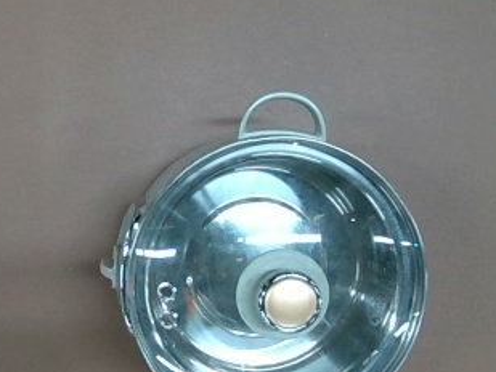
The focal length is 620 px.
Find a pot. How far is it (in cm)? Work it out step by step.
Pixel: (264, 271)
Endpoints: (154, 371), (393, 189)
Apparent size = √((393 - 154)² + (371 - 189)²) = 300 px
True size ≈ 23.9 cm
Depth = focal length × true size / apparent size = 620 × 23.9 / 300 = 49.4 cm
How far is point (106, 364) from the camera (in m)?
0.630
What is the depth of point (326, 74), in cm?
61.0
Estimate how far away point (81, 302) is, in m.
0.625
